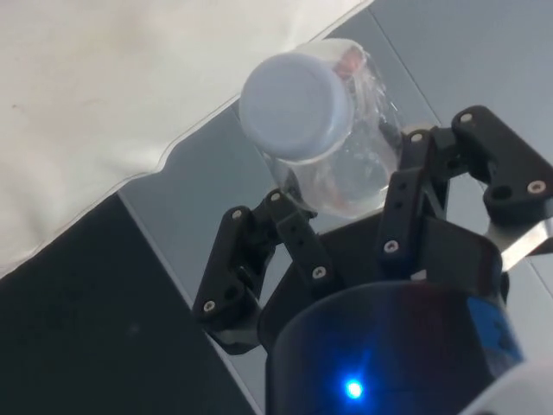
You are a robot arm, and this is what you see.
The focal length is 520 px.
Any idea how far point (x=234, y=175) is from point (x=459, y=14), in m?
about 0.623 m
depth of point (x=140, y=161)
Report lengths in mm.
about 669 mm
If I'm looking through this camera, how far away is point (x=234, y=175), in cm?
about 132.5 cm
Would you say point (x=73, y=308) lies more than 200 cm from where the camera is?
no
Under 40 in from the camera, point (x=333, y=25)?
yes
